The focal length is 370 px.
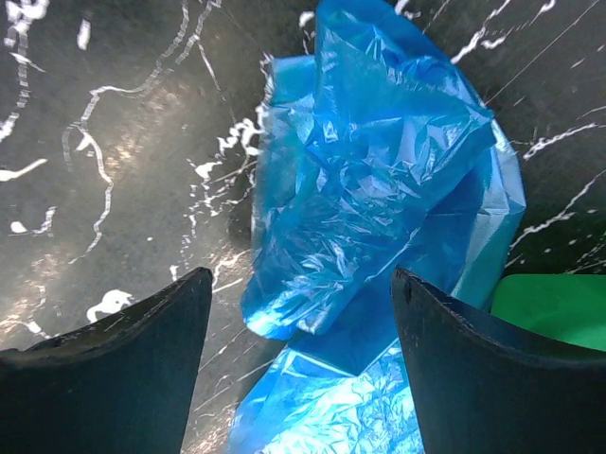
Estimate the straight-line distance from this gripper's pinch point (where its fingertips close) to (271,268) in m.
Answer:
0.014

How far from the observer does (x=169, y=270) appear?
0.584 feet

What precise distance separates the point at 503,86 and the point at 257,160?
0.330 ft

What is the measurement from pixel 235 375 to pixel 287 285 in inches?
3.45

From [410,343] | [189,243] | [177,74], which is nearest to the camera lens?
[410,343]

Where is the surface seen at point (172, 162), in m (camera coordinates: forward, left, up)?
(0.159, 0.057, 0.030)

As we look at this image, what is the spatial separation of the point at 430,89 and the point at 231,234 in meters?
0.102

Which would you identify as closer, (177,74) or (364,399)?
(177,74)

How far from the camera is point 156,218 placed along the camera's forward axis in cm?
16.9

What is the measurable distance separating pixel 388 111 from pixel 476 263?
0.068m

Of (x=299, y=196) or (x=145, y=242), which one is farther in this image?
(x=145, y=242)

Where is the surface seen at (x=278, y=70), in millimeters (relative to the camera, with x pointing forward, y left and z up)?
(142, 11, 62)

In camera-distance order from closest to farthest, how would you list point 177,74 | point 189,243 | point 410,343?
point 410,343 < point 177,74 < point 189,243

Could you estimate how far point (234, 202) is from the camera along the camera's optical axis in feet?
0.537

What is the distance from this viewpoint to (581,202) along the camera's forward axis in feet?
0.508

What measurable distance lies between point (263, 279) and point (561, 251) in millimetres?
132

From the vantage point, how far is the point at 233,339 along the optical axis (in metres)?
0.191

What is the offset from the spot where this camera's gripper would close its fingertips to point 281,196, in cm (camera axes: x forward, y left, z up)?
(0.4, 0.9, 3.4)

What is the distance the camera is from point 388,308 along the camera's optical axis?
0.158m

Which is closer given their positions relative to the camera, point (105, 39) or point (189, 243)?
point (105, 39)

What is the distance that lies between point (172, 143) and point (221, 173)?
0.023 meters

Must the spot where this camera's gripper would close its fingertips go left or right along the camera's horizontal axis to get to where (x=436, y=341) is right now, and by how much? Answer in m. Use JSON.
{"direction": "right", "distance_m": 0.037}

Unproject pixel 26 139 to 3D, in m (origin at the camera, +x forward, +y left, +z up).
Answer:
(0.159, 0.121, 0.040)

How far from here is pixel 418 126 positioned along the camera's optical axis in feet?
0.387

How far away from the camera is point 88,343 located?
3.02 inches

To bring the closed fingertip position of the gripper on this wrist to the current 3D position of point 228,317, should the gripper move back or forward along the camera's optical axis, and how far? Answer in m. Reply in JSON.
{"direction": "forward", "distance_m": 0.037}

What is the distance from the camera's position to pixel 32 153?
161 millimetres
